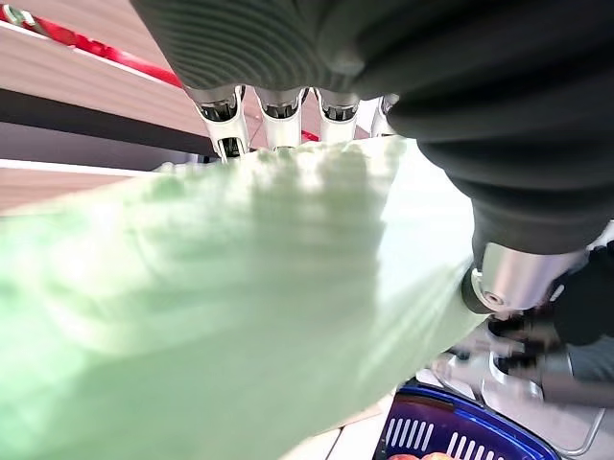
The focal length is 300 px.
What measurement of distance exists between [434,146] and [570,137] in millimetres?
21

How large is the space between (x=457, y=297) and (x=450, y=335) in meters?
0.015

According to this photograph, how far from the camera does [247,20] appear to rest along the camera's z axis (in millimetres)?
52

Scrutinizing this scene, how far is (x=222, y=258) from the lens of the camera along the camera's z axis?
10.4 cm

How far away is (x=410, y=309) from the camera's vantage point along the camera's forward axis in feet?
0.350

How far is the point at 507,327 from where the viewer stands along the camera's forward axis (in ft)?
0.419

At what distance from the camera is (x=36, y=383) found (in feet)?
0.265

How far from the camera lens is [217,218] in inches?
4.15

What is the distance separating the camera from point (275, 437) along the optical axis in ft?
0.279

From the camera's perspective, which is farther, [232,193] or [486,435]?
[486,435]

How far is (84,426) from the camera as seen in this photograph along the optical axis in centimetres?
8.0

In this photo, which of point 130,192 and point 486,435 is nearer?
point 130,192

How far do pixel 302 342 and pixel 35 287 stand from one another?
0.084 meters

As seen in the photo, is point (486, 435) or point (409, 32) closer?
point (409, 32)

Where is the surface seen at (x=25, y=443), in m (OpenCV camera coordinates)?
(-0.072, 0.049, 0.074)

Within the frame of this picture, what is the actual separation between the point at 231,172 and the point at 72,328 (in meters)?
0.069

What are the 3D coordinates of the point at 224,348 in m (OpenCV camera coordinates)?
(-0.028, 0.032, 0.096)

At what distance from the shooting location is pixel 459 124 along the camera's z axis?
0.149 feet

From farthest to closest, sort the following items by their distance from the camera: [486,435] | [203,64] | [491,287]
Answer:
[486,435] → [491,287] → [203,64]

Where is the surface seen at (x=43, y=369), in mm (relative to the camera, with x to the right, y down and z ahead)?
(-74, 33, 83)

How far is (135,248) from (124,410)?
0.160 ft

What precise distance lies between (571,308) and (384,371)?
0.075 meters

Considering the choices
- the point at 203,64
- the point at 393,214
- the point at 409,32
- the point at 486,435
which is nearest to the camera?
the point at 409,32
